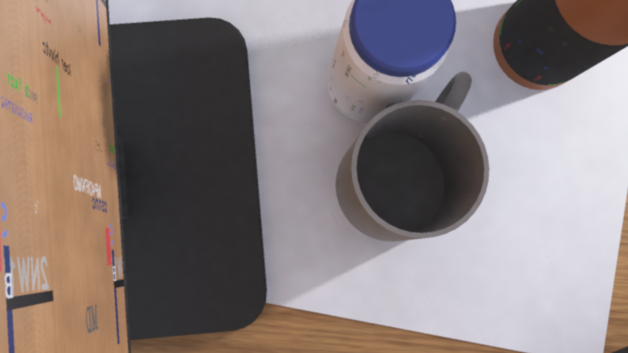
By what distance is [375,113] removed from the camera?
0.50m

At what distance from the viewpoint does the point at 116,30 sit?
1.713 feet

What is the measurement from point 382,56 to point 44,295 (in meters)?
0.21

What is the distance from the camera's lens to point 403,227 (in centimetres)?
52.5

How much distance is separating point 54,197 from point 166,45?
24.5 cm

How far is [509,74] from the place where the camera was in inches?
21.27

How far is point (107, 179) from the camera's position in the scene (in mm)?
403

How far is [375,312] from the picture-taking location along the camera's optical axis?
20.54 inches

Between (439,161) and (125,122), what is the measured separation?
0.725ft

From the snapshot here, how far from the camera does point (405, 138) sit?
0.53m

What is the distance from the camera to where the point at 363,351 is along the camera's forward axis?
20.46 inches

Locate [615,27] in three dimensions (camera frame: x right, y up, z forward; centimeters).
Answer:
(16.3, 8.1, 40.8)

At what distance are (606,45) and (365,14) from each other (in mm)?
146

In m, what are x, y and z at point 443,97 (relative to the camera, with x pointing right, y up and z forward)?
(0.087, 0.053, 0.501)

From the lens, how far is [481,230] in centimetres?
53.2

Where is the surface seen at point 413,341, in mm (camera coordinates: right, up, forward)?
(69, -115, 522)

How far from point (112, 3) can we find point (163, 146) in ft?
0.37
